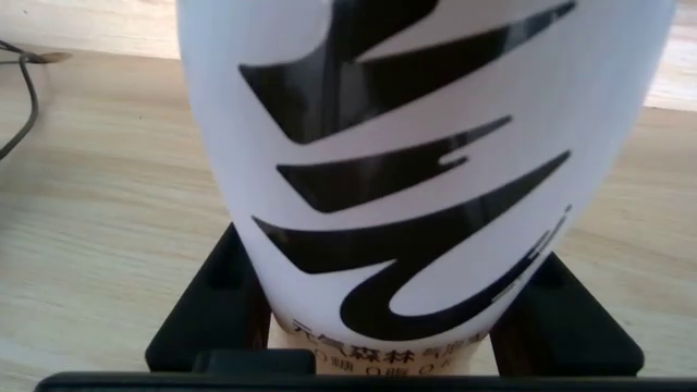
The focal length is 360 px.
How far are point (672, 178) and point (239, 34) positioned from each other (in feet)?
1.193

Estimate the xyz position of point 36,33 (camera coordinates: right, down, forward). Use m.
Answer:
(-0.420, -0.218, 0.482)

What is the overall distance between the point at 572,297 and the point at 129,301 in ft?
0.655

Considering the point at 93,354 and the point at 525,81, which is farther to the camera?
the point at 93,354

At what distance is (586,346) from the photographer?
6.9 cm

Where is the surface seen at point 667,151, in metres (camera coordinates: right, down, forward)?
(0.279, -0.037, 0.312)

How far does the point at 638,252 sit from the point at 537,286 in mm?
203

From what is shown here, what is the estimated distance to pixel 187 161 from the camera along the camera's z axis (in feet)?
0.940

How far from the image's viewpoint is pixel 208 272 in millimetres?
86

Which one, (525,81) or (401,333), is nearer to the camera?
(525,81)

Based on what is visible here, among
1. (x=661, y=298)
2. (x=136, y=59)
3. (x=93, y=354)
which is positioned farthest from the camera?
(x=136, y=59)

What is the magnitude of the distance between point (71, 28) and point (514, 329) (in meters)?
0.611

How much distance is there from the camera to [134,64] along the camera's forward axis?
448 millimetres

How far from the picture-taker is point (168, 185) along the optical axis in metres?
0.262

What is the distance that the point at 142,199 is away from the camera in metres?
0.249

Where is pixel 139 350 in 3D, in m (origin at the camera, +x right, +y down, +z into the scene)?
(-0.098, 0.073, 0.167)

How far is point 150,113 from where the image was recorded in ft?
1.143

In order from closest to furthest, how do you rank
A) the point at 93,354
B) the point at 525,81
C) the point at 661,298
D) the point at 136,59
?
the point at 525,81, the point at 93,354, the point at 661,298, the point at 136,59

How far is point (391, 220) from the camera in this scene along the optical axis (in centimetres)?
5.4

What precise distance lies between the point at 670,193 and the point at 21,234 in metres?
0.450

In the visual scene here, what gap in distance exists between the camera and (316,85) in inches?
1.74

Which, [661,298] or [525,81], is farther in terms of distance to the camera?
[661,298]

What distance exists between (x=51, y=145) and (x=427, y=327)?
1.183 feet
